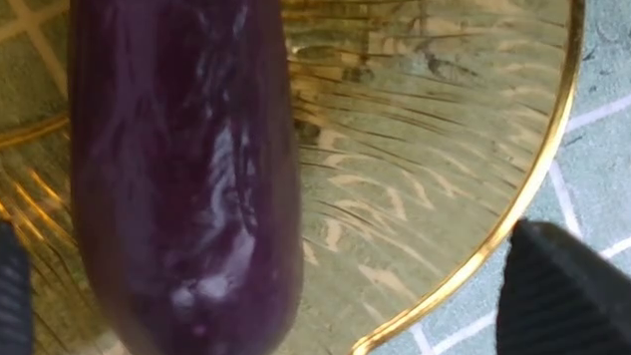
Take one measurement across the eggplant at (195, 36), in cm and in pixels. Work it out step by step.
Real span ≈ 3.7 cm
Endpoints: (70, 42), (282, 33)
Span in the image = √((282 - 70)² + (42 - 33)²) = 212 px
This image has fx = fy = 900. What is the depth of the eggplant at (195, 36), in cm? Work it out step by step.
Distance = focal length · real span / span in the image = 900 · 3.7 / 212 = 15.7 cm
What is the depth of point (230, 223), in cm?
15.2
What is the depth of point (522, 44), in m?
0.178
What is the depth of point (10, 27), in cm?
17.9
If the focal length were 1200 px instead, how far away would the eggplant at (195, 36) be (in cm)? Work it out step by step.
Distance = focal length · real span / span in the image = 1200 · 3.7 / 212 = 20.9 cm
